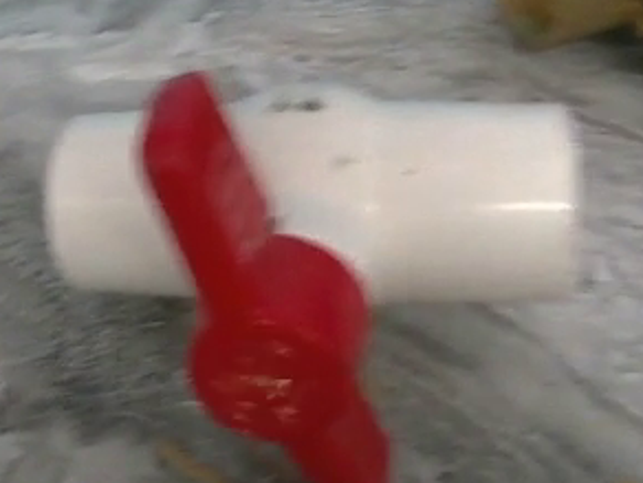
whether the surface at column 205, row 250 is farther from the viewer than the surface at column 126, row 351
no

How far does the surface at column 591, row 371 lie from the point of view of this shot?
It's about 6 inches away.

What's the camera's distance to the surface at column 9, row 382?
About 6 inches.

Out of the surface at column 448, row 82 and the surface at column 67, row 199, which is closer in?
The surface at column 67, row 199 is nearer.

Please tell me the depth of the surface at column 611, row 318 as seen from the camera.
Close to 6 inches.

